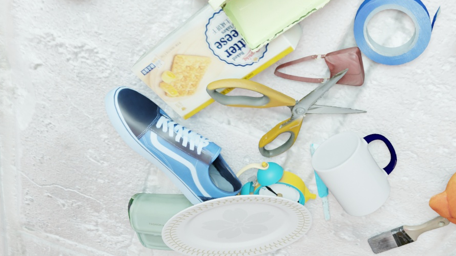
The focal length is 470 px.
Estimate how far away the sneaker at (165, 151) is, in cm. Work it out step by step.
Opposite edges: (112, 90), (229, 196)
Physical size parallel to the image plane: about 23.3 cm
Size in pixels = sqrt((229 - 112)^2 + (196 - 90)^2) = 158 px
Depth = focal length * physical size / size in pixels = 470 * 23.3 / 158 = 69.3 cm
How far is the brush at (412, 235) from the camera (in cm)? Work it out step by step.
Opposite edges: (370, 246), (449, 220)
Physical size parallel to the image plane: about 13.8 cm
Size in pixels = sqrt((449 - 370)^2 + (246 - 220)^2) = 83 px
Depth = focal length * physical size / size in pixels = 470 * 13.8 / 83 = 78.1 cm
